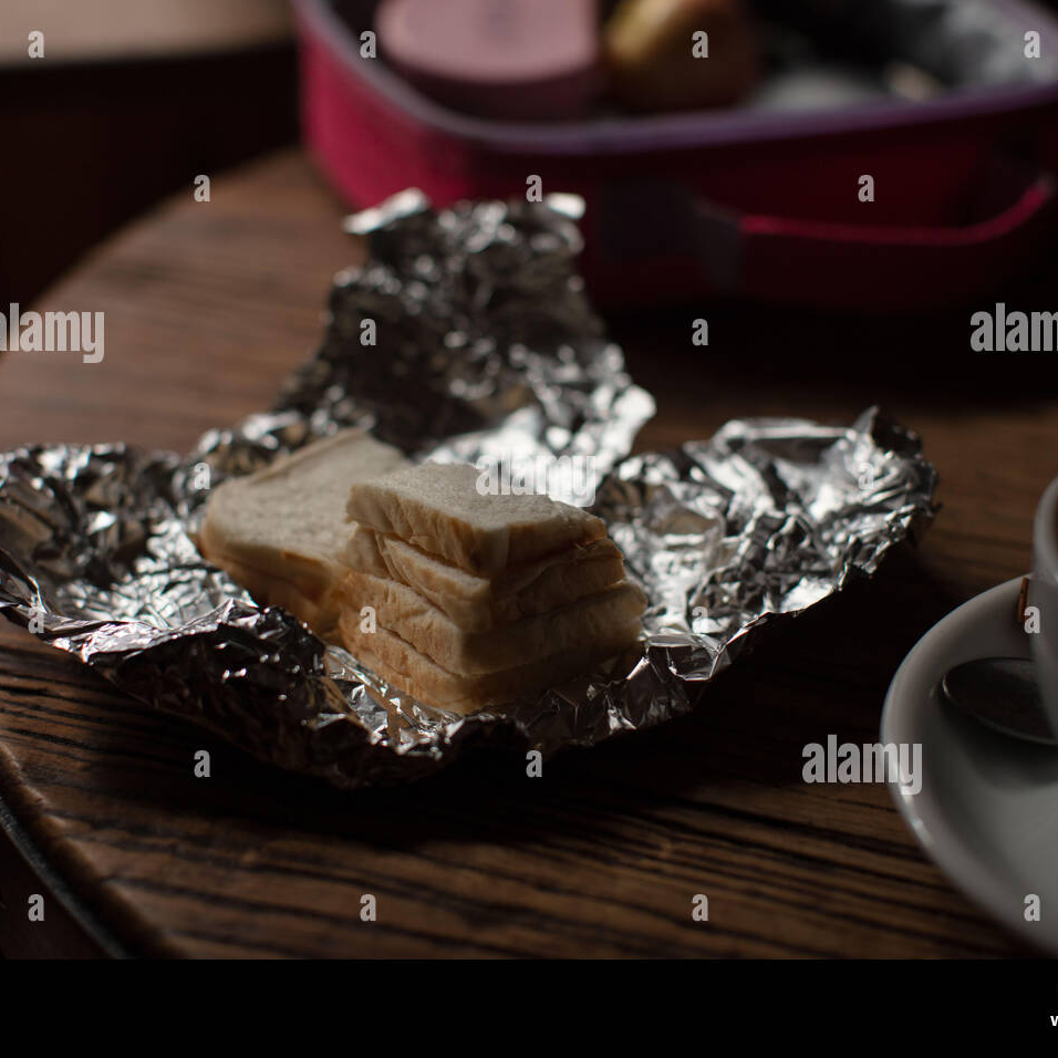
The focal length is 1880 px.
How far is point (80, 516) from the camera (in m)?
0.586
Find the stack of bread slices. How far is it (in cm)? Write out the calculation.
Location: (426, 569)
Edge pixels: (210, 504), (638, 638)
Apparent size = sqrt((638 - 210)**2 + (638 - 504)**2) = 448 px
Physical size ~ 12.7 cm
Depth = focal length * physical size / apparent size = 1880 * 12.7 / 448 = 53.3 cm
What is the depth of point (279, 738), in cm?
49.5
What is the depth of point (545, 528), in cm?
51.7
